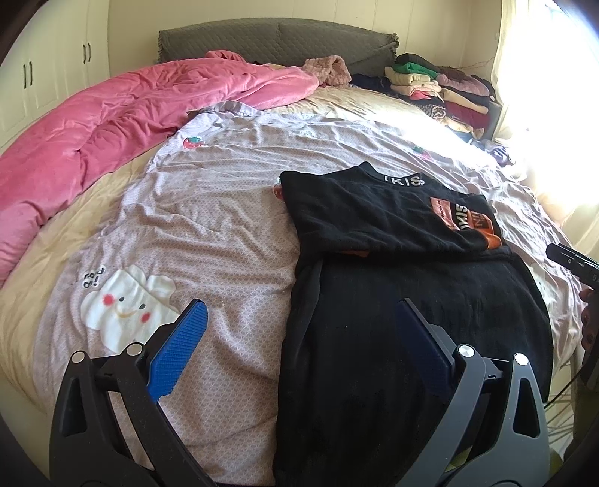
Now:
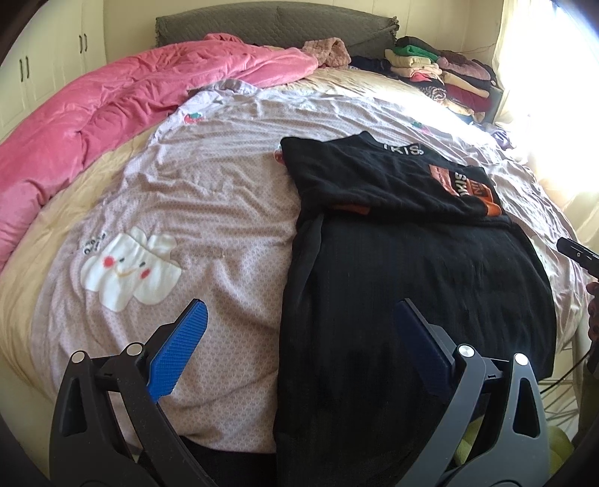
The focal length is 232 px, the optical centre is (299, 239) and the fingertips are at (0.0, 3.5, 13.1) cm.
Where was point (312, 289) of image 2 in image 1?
[310, 345]
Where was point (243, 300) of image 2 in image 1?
[243, 352]
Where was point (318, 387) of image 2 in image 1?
[314, 432]
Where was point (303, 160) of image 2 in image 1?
[302, 199]
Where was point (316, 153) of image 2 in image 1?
[316, 191]
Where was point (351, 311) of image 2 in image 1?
[347, 363]
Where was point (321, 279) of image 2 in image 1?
[319, 332]
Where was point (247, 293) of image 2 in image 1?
[247, 345]
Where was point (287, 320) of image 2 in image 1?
[286, 374]
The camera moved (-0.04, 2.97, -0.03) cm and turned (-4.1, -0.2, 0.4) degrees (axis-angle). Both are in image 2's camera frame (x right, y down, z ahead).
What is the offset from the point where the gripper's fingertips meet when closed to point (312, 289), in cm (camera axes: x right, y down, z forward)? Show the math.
In image 1: (310, 345)
Lens distortion: too large to triangulate
Depth ≈ 16.8 cm
Right of the camera = (x - centre x) * depth / focal length = (312 - 299) * 16.8 / 232 = 0.9 cm
Down from the camera = (y - centre y) * depth / focal length = (289 - 239) * 16.8 / 232 = 3.6 cm
Offset = (right, down, depth) - fingertips = (0.9, 3.6, 16.8) - (0.0, 3.5, 13.1) = (0.9, 0.1, 3.7) cm
Is that point where the fingertips would close? no
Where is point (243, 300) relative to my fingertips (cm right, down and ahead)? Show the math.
In image 1: (243, 352)
Lens distortion: too large to triangulate
Depth ≈ 16.2 cm
Right of the camera ≈ -4.0 cm
Down from the camera ≈ 4.5 cm
Offset = (right, down, depth) - fingertips = (-4.0, 4.5, 16.2) - (0.0, 3.5, 13.1) = (-4.0, 1.0, 3.1) cm
Is that point where the fingertips would close? no
